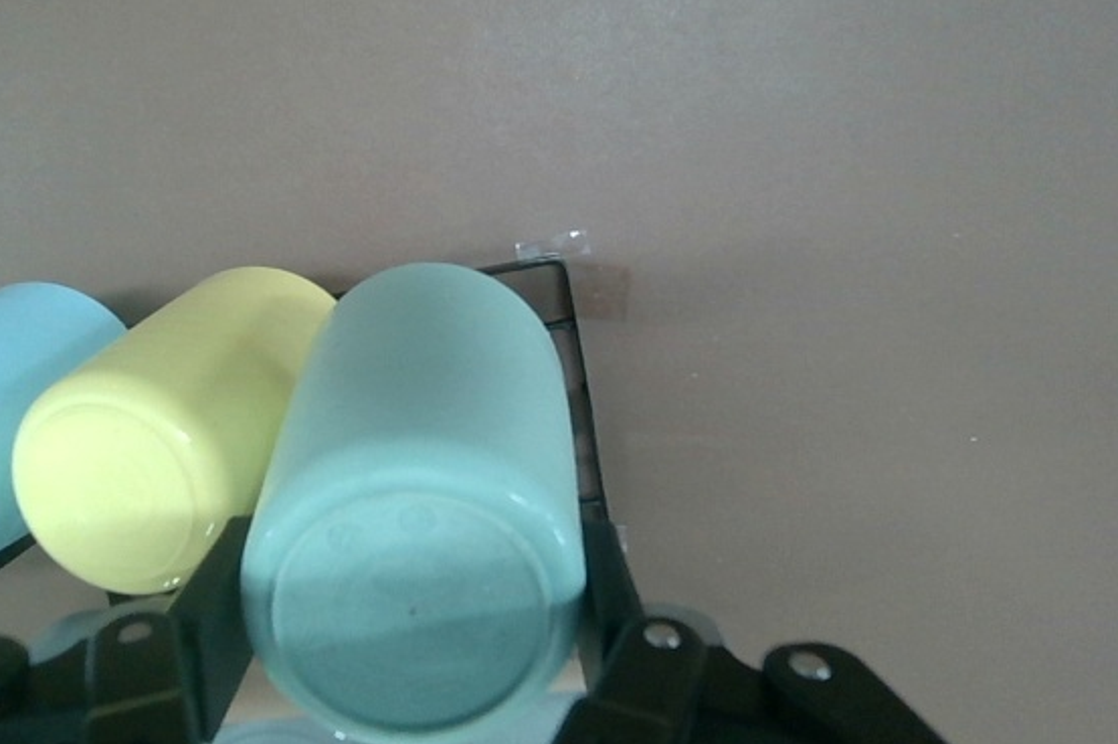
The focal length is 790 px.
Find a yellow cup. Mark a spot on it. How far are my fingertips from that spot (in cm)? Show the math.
Where the fingertips would meet: at (426, 558), depth: about 16.4 cm
Yellow cup: at (142, 451), depth: about 18.3 cm
Ahead = object depth - fingertip depth = 18.3 - 16.4 = 1.9 cm
Right of the fingertips: about -6.8 cm
Down from the fingertips: about -1.8 cm
Total distance = sqrt(ahead^2 + right^2 + down^2) = sqrt(1.9^2 + (-6.8)^2 + (-1.8)^2) = 7.3 cm
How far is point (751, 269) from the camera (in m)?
0.326
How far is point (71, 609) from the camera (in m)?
0.366
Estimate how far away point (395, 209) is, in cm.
33.1
